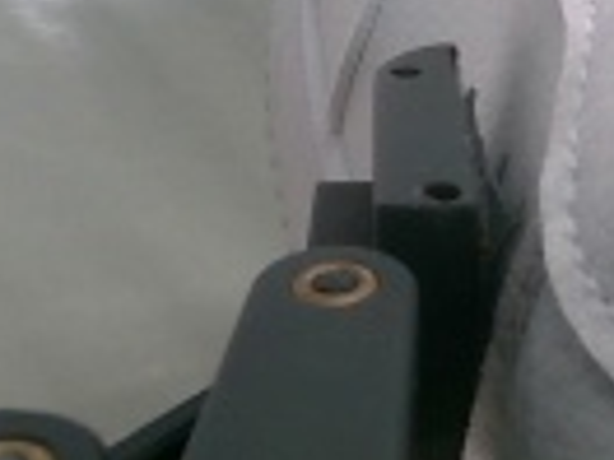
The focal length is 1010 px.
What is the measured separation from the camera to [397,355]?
0.226 ft

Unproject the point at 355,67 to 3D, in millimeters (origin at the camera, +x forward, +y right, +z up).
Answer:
(137, 7, 22)

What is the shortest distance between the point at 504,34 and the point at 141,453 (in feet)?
0.189

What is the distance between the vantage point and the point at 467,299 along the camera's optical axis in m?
0.086

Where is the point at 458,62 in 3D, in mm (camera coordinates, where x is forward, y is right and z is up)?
(105, 16, 18)

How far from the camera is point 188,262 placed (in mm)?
266

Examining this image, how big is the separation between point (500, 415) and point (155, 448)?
28mm

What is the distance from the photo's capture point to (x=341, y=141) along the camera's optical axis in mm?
140

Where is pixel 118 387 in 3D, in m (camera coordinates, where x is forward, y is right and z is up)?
(0.226, -0.039, -0.033)

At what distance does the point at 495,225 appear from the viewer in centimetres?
9.3

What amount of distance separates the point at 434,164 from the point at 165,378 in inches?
6.15

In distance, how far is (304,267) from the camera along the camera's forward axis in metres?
0.080

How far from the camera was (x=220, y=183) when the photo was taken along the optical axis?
29.6 cm

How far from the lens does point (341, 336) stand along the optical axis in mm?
71

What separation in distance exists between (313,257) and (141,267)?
18.0 centimetres

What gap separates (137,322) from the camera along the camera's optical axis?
0.794 feet

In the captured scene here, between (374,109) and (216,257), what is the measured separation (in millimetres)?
178

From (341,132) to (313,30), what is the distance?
22 millimetres
